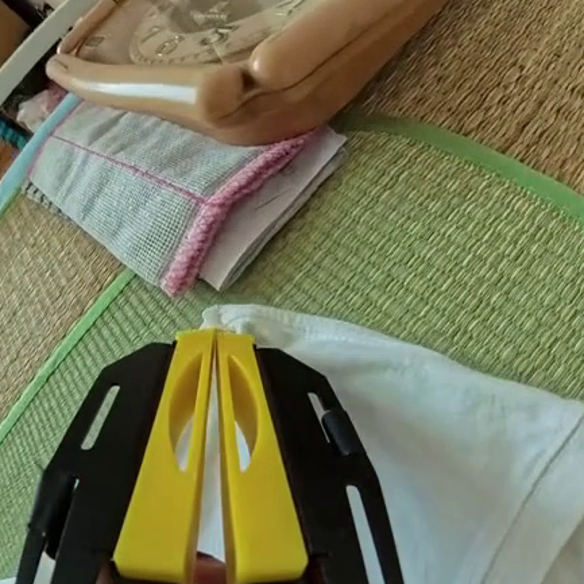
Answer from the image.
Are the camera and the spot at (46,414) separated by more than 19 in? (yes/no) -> no
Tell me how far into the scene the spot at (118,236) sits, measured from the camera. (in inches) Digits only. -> 8.6
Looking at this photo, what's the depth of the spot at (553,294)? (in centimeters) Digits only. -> 13.2
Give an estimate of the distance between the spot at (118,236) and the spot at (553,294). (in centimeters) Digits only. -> 22.8
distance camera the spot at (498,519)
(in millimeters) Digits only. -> 105
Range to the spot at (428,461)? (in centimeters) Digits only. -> 12.2
